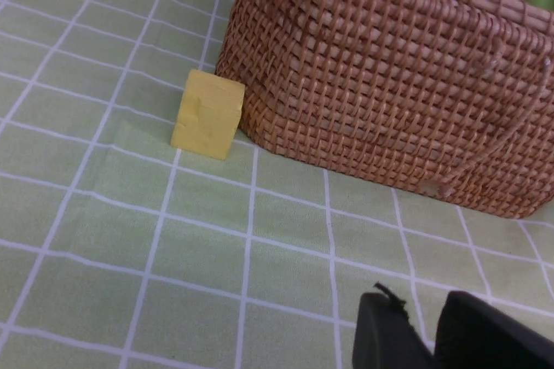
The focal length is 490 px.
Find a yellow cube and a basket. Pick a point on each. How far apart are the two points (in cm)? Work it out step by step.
Yellow cube: at (213, 94), depth ≈ 27.3 cm
Basket: at (408, 91), depth ≈ 27.0 cm
Gap in the image plane ≈ 10.6 cm
Depth gap = 27.3 - 27.0 = 0.3 cm
Total distance = √(gap in the image plane² + depth gap²) = √(10.6² + 0.3²) = 10.6 cm
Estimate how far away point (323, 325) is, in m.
0.232
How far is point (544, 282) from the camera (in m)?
0.298
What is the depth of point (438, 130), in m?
0.286
